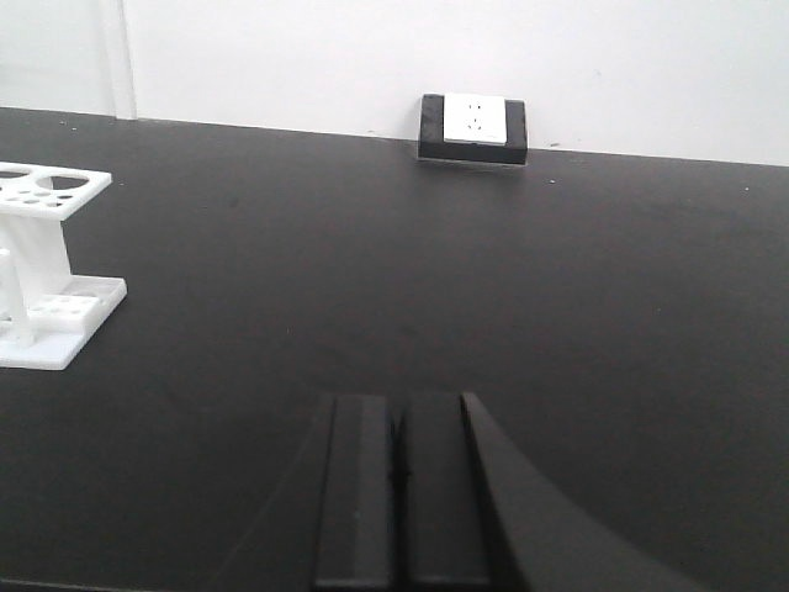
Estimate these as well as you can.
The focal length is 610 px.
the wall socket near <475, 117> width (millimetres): 83
